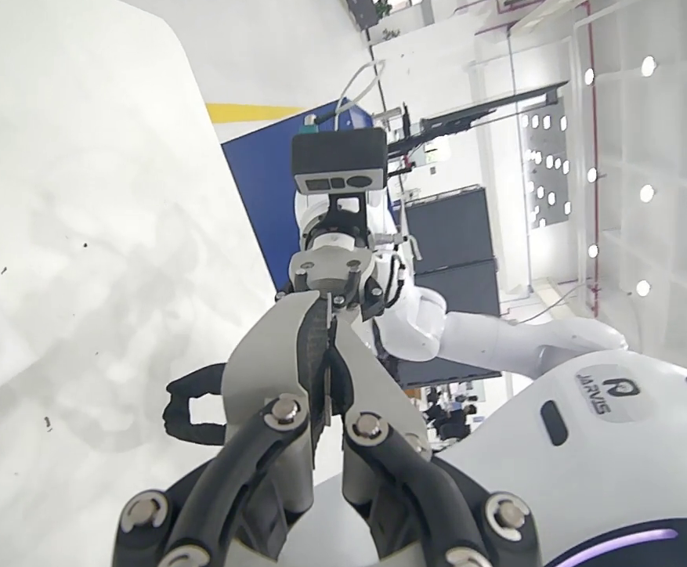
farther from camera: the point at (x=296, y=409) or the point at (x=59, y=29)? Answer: The point at (x=59, y=29).
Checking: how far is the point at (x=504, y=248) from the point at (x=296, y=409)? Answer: 7.120 m.
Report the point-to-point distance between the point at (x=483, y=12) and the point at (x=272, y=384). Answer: 7.955 m.
